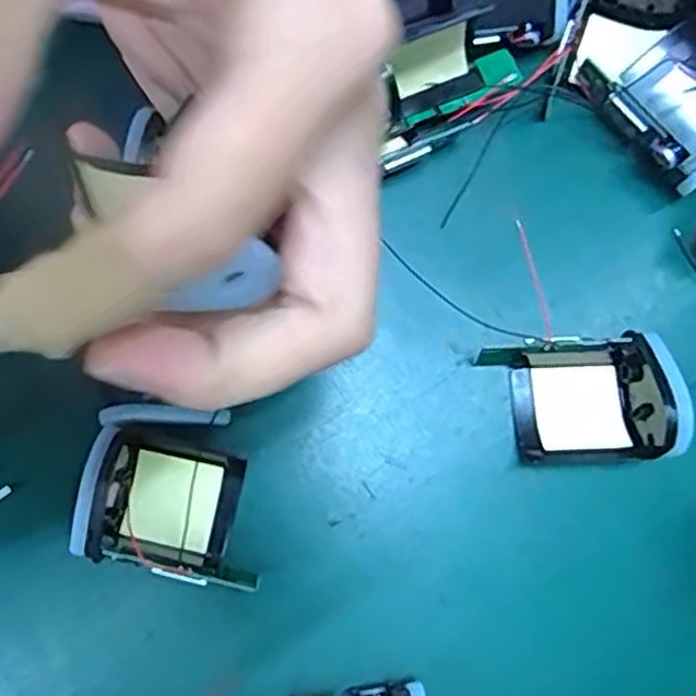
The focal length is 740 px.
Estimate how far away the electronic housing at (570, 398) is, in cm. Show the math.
Edges: (474, 360), (691, 441)
Actual size ≈ 6.7 cm
Apparent size = √((691 − 474)² + (441 − 360)²) = 232 px
Distance = focal length × actual size / apparent size = 740 × 6.7 / 232 = 21.4 cm
